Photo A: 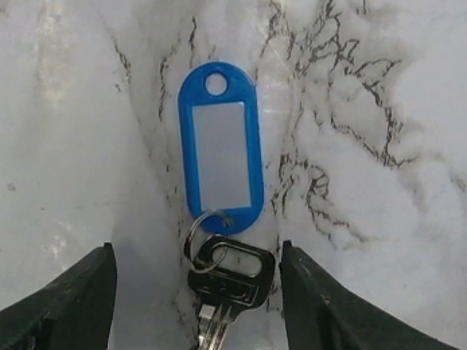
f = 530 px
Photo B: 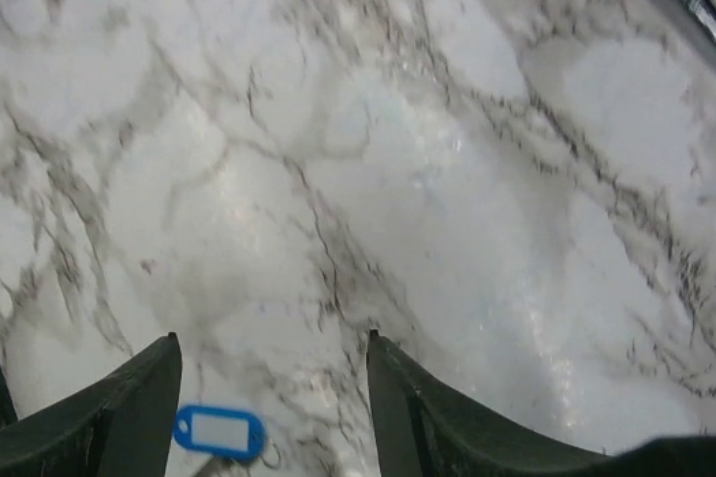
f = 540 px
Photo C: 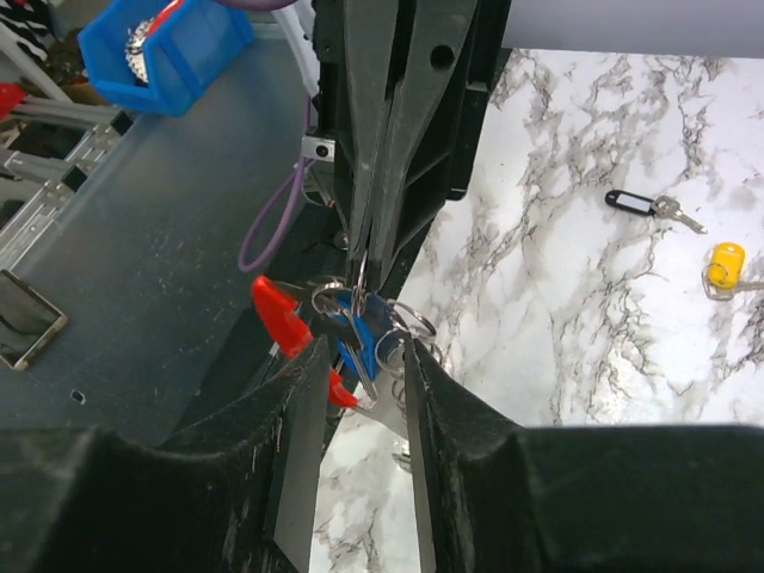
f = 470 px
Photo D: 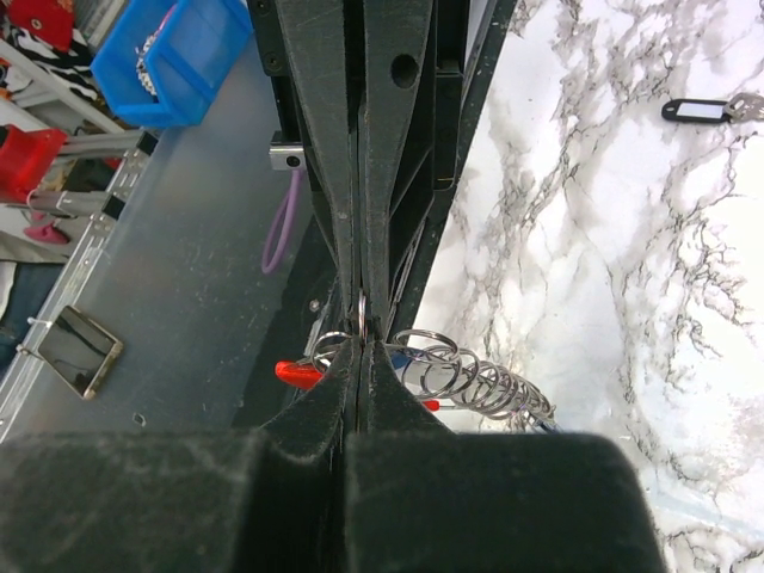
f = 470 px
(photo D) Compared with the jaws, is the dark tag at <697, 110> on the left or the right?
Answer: I'd say right.
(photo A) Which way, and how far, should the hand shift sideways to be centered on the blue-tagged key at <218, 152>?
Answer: Best guess: 0.6 cm to the right.
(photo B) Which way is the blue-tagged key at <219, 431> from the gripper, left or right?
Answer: The answer is left.
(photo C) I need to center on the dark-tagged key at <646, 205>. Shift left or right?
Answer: Right, that's it.
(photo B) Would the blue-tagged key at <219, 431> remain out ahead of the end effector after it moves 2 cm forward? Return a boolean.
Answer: true
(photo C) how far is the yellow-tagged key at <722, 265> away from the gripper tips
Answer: About 38.1 cm from the yellow-tagged key at <722, 265>.
